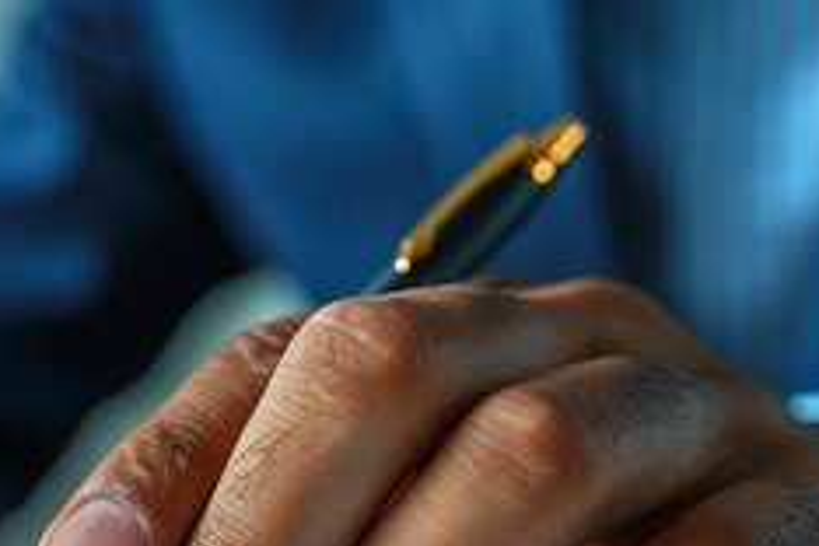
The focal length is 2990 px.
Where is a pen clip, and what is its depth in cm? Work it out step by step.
Pixel: (488, 176)
Opposite edges: (397, 253), (582, 124)
Apparent size = √((582 − 397)² + (253 − 124)²) = 226 px
Real size ≈ 3.4 cm
Distance from the camera = focal length × real size / apparent size = 2990 × 3.4 / 226 = 45.0 cm
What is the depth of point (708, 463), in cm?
39.2
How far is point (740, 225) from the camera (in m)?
0.645
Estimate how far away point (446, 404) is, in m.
0.376
